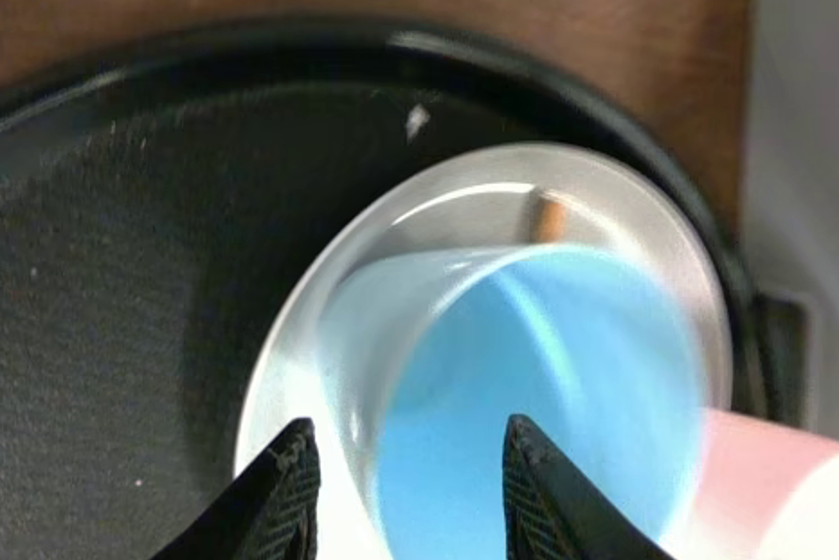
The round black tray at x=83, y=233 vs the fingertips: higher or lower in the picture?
Higher

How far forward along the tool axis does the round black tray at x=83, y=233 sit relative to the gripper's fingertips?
7.0 centimeters

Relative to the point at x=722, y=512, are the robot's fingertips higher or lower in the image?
Higher

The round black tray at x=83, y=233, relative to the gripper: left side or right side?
Left

